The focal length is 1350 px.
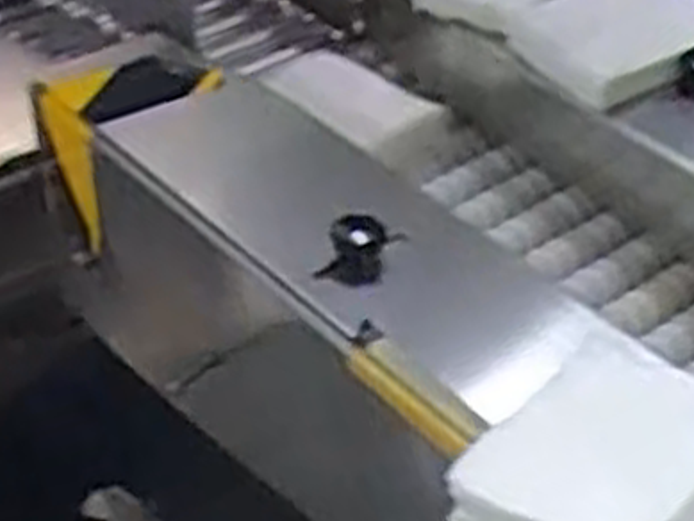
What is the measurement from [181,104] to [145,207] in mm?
229

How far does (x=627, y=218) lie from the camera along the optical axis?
73.0 cm

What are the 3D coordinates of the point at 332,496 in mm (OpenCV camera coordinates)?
(-11, 176, 998)

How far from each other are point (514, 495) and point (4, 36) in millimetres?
554

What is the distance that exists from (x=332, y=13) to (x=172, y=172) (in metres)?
0.234

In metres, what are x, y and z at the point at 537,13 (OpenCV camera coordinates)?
(0.103, -0.132, 0.741)

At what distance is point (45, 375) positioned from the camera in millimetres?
1006

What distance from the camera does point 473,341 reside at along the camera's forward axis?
0.695 metres

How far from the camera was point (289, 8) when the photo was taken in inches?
35.92

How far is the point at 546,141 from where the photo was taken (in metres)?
0.768

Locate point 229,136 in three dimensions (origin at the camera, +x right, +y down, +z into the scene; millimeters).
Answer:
(-62, -65, 714)

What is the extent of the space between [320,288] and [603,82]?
206 mm

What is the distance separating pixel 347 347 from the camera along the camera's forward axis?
546mm

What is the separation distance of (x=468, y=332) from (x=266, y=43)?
275 millimetres

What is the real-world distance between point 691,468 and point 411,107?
12.93 inches

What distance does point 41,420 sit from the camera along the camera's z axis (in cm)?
100.6

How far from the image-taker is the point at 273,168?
0.746m

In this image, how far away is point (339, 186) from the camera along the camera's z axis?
789mm
